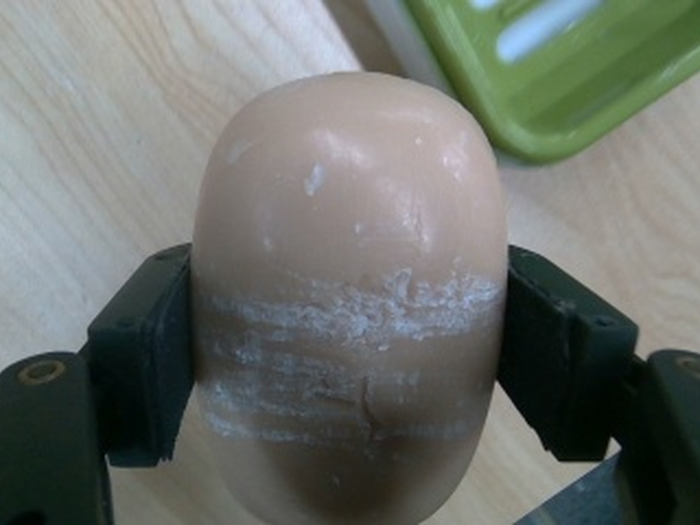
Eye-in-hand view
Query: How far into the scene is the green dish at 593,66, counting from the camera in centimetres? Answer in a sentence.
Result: The camera depth at the green dish at 593,66 is 13.9cm.
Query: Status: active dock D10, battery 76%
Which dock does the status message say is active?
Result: Dock D10
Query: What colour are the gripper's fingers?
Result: The gripper's fingers are black.
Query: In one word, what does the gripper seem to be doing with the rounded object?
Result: Grasping
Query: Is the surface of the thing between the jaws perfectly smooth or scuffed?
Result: Scuffed, with flaky white marks
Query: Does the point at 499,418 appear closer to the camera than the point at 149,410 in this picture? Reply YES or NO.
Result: NO
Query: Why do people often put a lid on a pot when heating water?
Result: A lid traps heat and steam, so the water boils sooner.
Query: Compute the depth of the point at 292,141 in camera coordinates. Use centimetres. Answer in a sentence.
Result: From the viewpoint of this photo, the point at 292,141 is 7.3cm away.
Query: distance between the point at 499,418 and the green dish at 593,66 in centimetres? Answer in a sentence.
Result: The estimated distance from the green dish at 593,66 to the point at 499,418 is 12.3cm.
